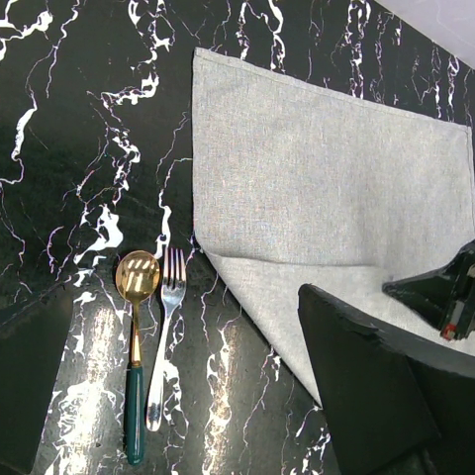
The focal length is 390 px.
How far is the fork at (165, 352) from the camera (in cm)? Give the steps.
Actual size ≈ 16.6 cm
Edges: (156, 429), (178, 249)
Size in the image = √((178 - 156)² + (429 - 249)²) = 181 px
Depth = focal length · actual size / size in the image = 390 · 16.6 / 181 = 35.8 cm
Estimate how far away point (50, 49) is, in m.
0.338
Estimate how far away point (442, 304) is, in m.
0.417
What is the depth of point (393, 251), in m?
0.512
